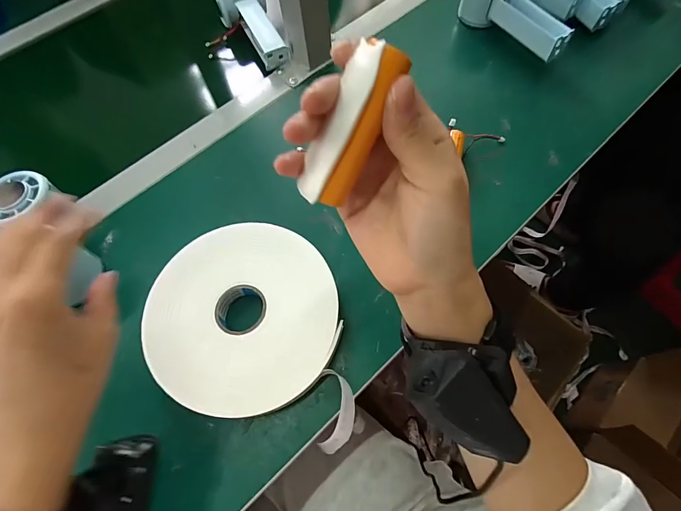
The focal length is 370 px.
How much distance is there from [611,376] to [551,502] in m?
0.897

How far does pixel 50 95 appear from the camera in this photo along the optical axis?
88.5 centimetres

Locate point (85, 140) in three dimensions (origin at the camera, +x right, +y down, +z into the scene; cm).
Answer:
(-71.9, -32.3, 103.3)

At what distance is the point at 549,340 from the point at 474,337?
0.627m

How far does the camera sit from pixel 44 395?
0.186m

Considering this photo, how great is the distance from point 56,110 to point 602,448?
145.4cm

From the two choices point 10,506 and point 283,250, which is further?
point 283,250

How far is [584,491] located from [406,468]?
243mm

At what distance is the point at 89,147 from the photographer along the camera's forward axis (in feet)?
3.453

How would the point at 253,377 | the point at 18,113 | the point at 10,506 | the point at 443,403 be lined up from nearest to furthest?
the point at 443,403, the point at 10,506, the point at 253,377, the point at 18,113

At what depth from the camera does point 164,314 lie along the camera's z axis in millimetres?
305

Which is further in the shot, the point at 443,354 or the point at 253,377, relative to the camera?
the point at 253,377

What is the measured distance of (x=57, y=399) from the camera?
0.191 metres

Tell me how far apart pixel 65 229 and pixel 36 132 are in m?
0.951

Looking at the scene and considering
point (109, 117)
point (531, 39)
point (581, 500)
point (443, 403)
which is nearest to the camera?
point (443, 403)

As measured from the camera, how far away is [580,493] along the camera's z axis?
21.8 cm

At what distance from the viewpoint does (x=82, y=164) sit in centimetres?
105.2

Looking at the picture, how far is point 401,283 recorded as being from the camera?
19.6 centimetres

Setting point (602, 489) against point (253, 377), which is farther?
point (253, 377)

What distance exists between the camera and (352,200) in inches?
7.89

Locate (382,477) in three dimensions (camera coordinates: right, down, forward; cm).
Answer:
(4.7, 24.8, 40.9)

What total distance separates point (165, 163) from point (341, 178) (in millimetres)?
314

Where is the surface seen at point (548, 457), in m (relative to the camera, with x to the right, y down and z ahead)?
(0.126, 0.123, 0.223)
